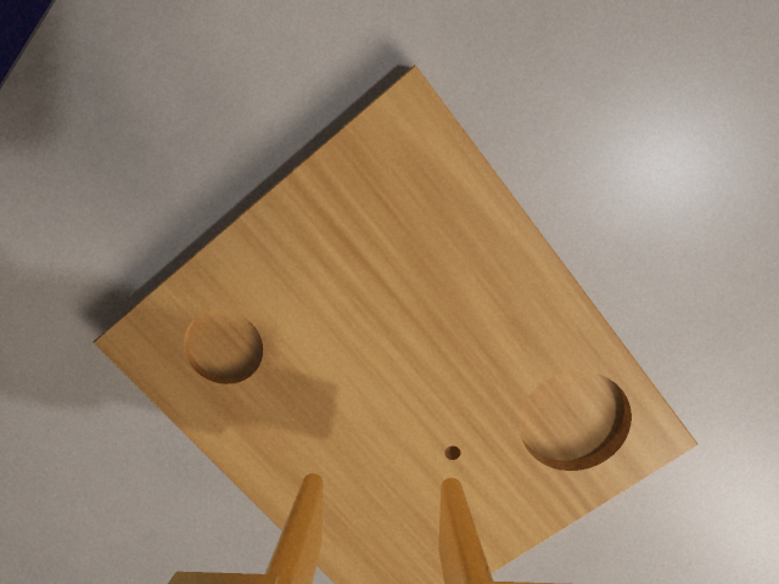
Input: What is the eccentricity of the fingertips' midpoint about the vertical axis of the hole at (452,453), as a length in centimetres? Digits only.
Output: 3.1
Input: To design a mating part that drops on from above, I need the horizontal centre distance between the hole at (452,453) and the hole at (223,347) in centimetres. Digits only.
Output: 8.7
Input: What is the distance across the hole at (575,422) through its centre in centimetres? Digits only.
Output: 3.8
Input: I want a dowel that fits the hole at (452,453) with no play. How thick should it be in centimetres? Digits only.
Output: 0.6
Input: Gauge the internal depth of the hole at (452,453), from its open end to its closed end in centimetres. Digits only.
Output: 0.5
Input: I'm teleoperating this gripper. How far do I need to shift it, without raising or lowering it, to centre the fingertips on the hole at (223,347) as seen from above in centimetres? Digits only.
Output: 5.8
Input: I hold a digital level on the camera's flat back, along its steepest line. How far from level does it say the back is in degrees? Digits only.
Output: 16
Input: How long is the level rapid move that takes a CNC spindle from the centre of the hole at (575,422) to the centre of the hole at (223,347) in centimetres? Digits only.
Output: 12.3
